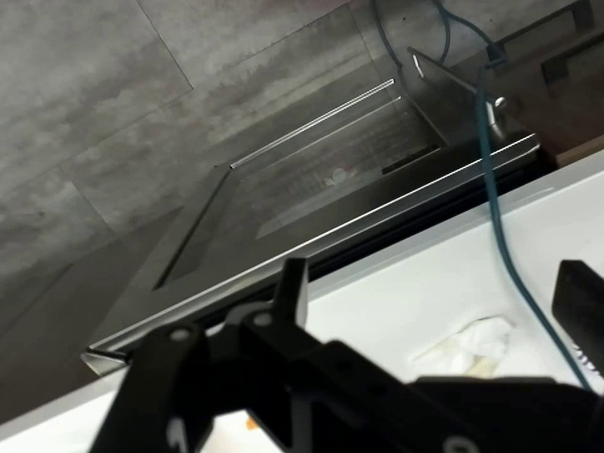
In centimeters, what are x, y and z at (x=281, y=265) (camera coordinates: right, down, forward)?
(-2.3, 4.5, 53.7)

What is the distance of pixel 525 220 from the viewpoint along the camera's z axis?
1.463 feet

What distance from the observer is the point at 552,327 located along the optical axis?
1.502 feet

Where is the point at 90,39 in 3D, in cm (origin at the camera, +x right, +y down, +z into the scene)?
(-55.1, -49.0, 126.9)

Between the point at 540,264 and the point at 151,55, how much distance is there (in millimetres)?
1146

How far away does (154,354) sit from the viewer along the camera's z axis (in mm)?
104

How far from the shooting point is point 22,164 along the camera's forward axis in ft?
4.760

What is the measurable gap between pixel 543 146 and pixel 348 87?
83.5 cm

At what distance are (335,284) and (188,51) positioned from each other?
0.984m

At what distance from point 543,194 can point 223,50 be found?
1.020m

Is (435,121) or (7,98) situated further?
(7,98)

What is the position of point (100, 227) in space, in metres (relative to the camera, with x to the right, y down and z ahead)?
(-0.632, 0.003, 1.527)

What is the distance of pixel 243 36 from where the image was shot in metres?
1.228

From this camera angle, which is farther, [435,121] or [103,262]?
[103,262]

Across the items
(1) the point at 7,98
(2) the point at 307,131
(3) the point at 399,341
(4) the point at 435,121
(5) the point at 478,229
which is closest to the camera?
(5) the point at 478,229

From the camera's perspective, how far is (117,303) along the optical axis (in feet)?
2.301

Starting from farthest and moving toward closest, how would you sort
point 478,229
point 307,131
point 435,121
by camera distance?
point 307,131, point 435,121, point 478,229

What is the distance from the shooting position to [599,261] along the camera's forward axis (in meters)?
0.460

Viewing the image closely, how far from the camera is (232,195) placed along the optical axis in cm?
105.6

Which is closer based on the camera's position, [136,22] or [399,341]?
[399,341]

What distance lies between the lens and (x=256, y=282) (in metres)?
0.544

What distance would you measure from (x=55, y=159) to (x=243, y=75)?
62.7 cm
